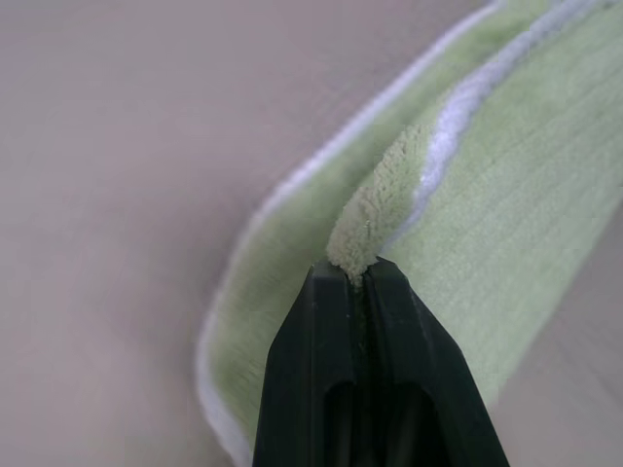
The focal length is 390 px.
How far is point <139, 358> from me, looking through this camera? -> About 143 mm.
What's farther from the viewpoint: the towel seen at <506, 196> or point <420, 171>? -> The towel seen at <506, 196>.
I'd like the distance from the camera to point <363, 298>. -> About 77 mm.
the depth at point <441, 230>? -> About 106 mm.
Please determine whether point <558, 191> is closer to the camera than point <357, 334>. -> No.
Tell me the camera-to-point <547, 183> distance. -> About 125 mm.
